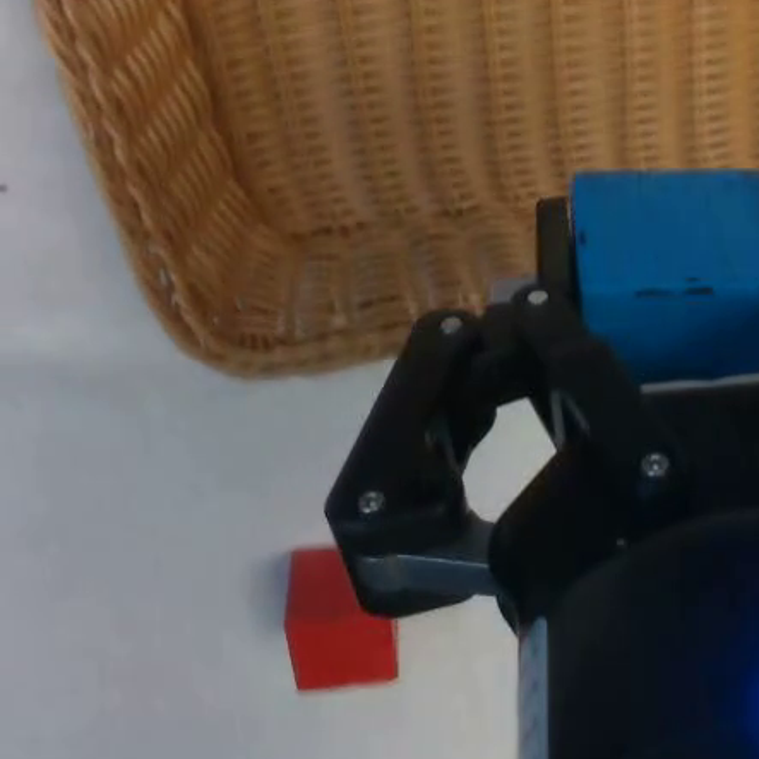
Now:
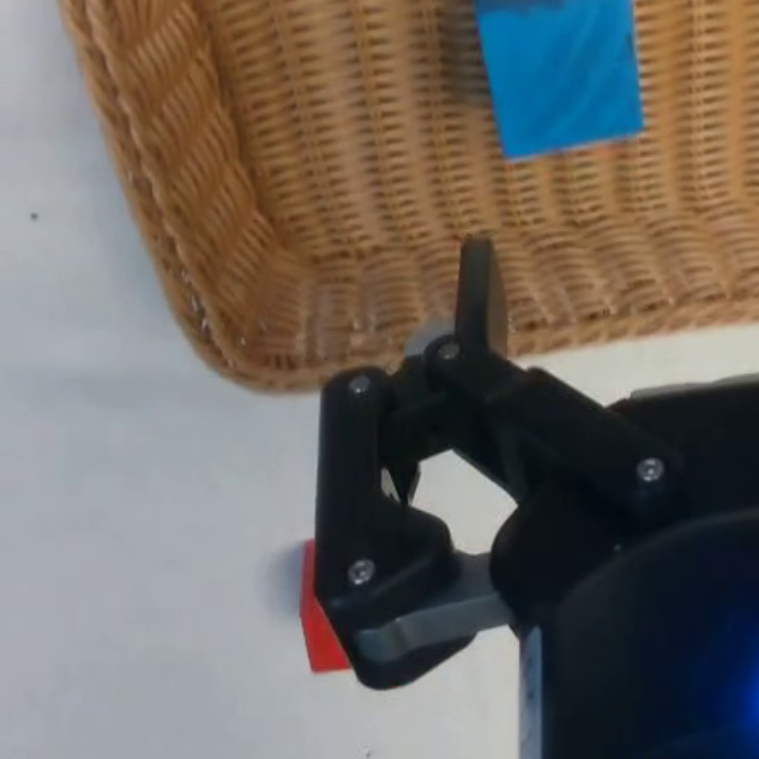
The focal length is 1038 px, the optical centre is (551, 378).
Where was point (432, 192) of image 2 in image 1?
[420, 163]
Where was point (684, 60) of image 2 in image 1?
[684, 17]
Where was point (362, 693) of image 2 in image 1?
[352, 713]
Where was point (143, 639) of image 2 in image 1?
[120, 653]
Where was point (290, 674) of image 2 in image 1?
[276, 692]
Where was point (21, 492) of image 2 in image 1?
out of view
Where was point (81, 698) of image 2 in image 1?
[55, 716]
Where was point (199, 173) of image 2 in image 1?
[167, 134]
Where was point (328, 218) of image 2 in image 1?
[309, 190]
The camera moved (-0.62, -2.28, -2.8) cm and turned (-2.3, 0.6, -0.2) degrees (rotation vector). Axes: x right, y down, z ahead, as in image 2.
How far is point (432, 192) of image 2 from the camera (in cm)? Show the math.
In image 1: (420, 163)
Lens distortion: small
Corrected for the turn = (420, 163) rotated by (2.3, -0.6, 0.2) degrees = (409, 118)
Shift in y = 118 − 192 = -74 px
Pixels from centre = 118 − 378 = -260 px
Depth = (focal length × move down − pixels from centre × move ahead) ÷ shift = (1038 × (-2.28) − (-260) × (-2.8)) ÷ (-74) = (-2366.64 − 728) ÷ (-74) = -3094.64 ÷ (-74) = 41.8 cm
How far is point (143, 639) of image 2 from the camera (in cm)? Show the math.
In image 1: (120, 653)
Lens distortion: small
Corrected for the turn = (120, 653) rotated by (2.3, -0.6, 0.2) degrees = (111, 608)
Shift in x = 111 − 143 = -32 px
Pixels from centre = 111 − 551 = -440 px
Depth = (focal length × move right − pixels from centre × move ahead) ÷ shift = (1038 × (-0.62) − (-440) × (-2.8)) ÷ (-32) = (-643.56 − 1232) ÷ (-32) = -1875.56 ÷ (-32) = 58.6 cm
